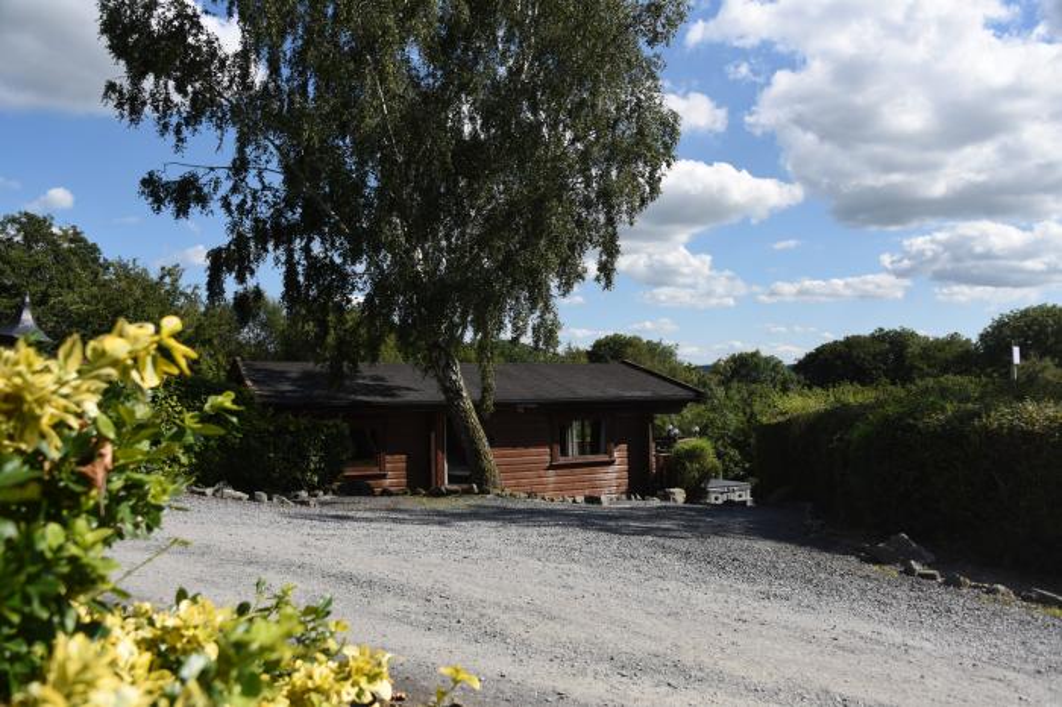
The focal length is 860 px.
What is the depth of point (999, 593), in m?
8.977
